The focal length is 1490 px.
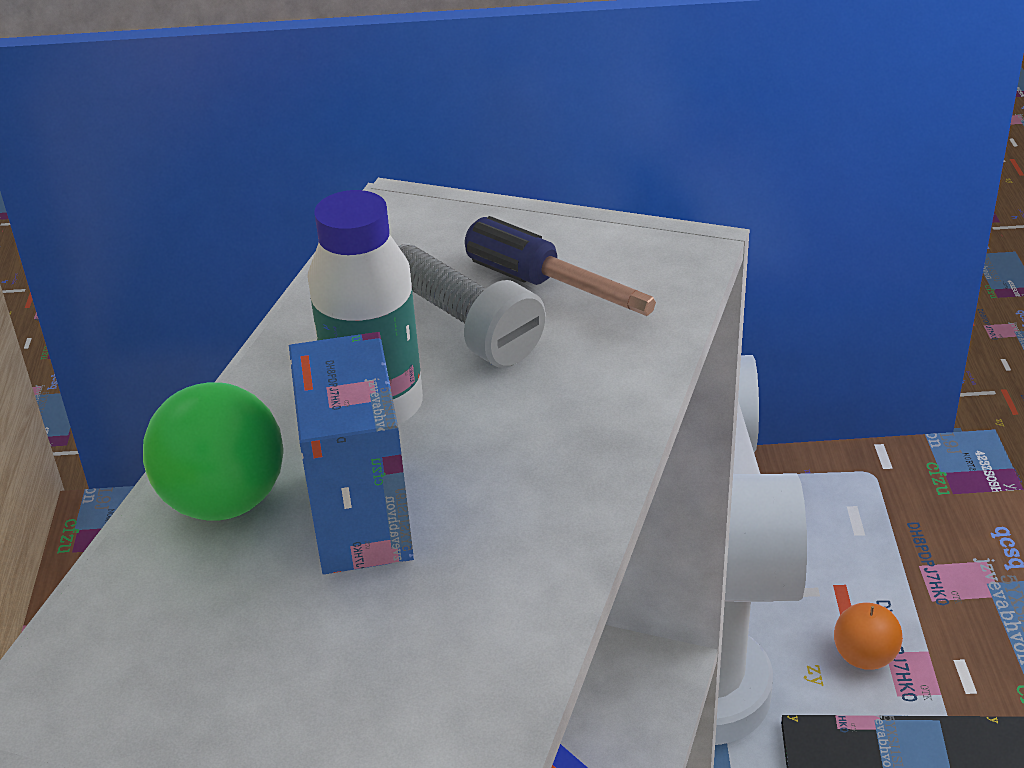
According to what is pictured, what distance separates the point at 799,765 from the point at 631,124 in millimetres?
651

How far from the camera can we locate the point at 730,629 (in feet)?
4.09

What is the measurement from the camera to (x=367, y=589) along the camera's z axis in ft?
1.93

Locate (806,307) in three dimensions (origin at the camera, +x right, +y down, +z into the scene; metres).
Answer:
(0.331, -0.086, 1.675)

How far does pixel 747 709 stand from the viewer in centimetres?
129.0

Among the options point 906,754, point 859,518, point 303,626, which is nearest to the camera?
point 303,626

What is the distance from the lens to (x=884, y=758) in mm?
1271

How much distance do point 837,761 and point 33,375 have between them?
242.6cm

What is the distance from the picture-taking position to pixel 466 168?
1.54m

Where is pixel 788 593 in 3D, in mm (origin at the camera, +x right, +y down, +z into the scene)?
(195, 148, 1053)

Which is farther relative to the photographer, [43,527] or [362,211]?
[43,527]

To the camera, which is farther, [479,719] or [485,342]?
[485,342]

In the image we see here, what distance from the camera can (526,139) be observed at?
5.001 feet

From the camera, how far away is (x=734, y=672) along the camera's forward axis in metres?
1.29

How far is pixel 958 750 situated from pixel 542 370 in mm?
758

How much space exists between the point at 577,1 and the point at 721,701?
3234 mm

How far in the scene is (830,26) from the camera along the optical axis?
1.46 meters

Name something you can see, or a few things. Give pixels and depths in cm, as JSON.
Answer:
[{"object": "box", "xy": [351, 452], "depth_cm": 55.9}, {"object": "bottle", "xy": [366, 288], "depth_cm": 62.0}]
